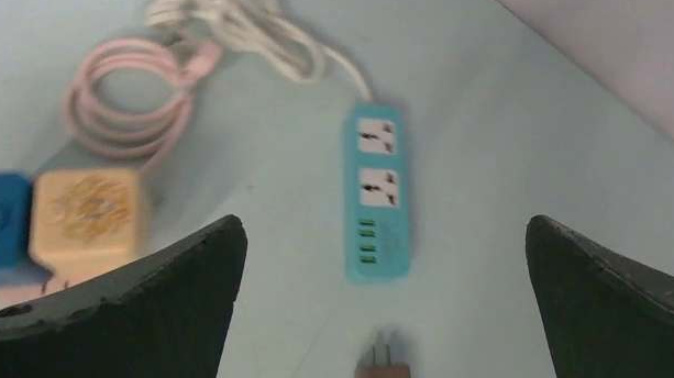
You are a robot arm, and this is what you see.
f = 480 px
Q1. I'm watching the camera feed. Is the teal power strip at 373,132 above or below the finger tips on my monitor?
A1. above

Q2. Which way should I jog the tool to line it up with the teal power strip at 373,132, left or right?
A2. left

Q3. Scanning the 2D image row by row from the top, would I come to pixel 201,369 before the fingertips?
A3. no

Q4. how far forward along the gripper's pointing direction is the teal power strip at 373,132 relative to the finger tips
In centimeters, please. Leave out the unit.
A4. 21.9

